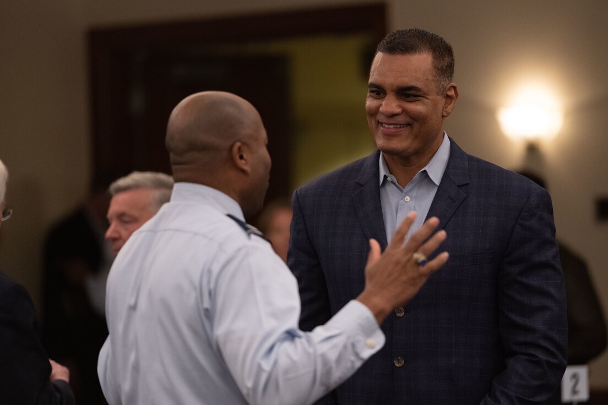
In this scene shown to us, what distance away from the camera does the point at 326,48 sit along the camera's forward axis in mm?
18234

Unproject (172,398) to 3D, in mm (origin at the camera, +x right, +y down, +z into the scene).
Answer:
(-255, 379, 3365)

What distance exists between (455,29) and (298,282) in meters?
5.52

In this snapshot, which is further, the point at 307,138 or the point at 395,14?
the point at 307,138

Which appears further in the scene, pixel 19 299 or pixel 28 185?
pixel 28 185

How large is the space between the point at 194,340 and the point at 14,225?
279 inches

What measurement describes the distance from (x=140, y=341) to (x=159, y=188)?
2.53m

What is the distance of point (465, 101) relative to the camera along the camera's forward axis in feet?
32.8

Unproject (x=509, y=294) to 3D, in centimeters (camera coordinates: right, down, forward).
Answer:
(51, 23, 429)

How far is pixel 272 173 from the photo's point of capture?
1231 centimetres

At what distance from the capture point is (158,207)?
19.1 feet

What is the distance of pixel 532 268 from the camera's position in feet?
14.0

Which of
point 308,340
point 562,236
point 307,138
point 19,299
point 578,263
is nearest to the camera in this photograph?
point 308,340

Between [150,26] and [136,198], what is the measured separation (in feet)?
17.6

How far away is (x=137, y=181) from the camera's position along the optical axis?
232 inches

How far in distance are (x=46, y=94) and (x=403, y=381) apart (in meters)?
6.69

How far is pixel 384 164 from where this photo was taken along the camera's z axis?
4.76m

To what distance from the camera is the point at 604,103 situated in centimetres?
977

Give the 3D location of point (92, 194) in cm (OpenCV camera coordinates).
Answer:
(-126, -5, 1037)

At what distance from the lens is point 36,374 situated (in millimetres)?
4129

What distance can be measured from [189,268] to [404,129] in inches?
52.2

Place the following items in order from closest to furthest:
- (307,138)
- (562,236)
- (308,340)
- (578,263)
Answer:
(308,340) → (578,263) → (562,236) → (307,138)

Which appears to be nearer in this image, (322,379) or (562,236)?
(322,379)
